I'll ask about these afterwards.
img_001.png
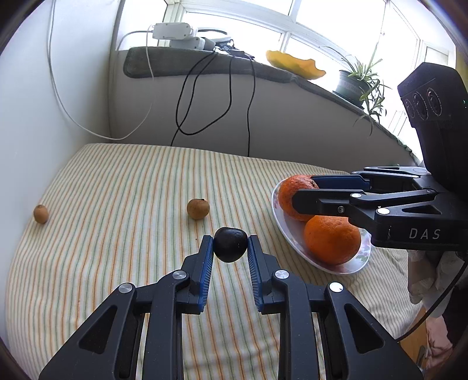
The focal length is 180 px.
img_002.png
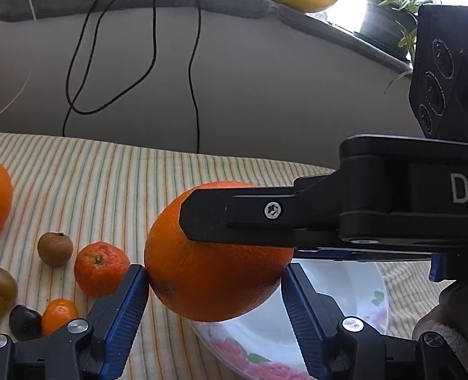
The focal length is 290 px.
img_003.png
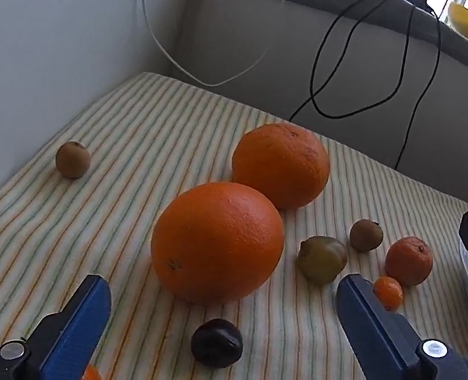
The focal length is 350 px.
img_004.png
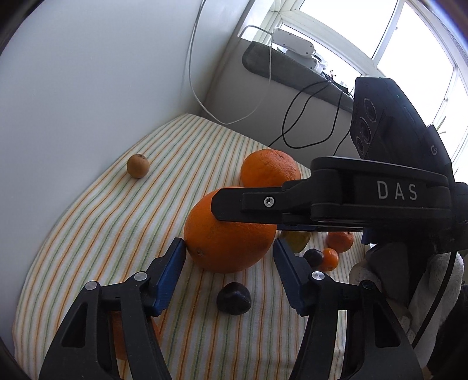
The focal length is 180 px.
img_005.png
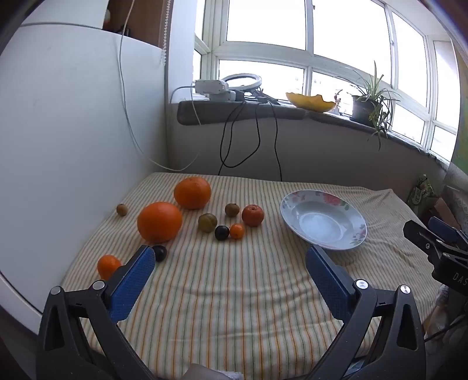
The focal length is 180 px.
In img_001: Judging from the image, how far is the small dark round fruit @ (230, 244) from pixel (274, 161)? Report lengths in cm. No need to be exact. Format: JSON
{"value_cm": 29}

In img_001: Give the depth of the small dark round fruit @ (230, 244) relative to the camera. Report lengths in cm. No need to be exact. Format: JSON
{"value_cm": 11}

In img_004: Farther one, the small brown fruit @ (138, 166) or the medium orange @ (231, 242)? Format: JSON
{"value": "small brown fruit"}

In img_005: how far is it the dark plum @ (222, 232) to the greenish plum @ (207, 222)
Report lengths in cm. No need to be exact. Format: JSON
{"value_cm": 3}

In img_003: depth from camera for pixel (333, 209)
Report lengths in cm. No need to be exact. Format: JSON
{"value_cm": 29}

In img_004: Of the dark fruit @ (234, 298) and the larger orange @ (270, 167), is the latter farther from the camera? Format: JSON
{"value": true}

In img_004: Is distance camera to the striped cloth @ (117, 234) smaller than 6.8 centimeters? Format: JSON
{"value": false}

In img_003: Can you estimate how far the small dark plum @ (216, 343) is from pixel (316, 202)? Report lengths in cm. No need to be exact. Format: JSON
{"value_cm": 18}

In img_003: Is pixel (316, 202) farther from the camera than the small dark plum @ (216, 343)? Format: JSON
{"value": true}

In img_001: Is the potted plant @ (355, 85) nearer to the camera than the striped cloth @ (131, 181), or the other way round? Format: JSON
{"value": "striped cloth"}

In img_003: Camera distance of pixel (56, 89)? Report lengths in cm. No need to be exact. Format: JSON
{"value_cm": 23}

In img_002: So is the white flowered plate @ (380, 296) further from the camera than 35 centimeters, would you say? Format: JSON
{"value": false}

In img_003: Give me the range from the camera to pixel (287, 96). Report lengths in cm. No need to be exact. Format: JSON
{"value_cm": 50}

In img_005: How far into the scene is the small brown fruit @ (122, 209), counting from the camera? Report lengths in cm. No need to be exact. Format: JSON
{"value_cm": 32}

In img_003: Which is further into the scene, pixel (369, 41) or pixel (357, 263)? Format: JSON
{"value": "pixel (369, 41)"}

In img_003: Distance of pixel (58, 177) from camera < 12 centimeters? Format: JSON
{"value": false}

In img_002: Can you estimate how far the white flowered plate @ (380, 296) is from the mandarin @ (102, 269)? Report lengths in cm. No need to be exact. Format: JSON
{"value_cm": 22}

